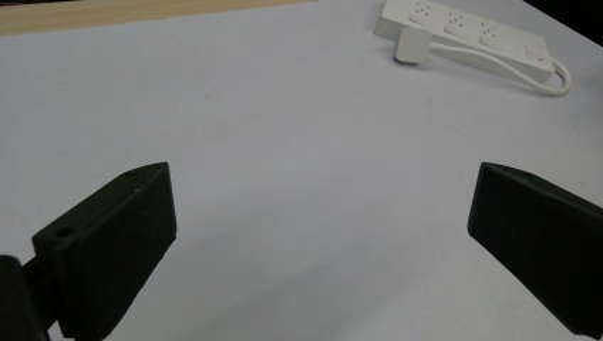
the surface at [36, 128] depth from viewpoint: 9.1 inches.
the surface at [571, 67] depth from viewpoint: 16.8 inches.
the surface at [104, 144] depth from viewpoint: 9.2 inches.
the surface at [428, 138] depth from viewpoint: 11.3 inches.
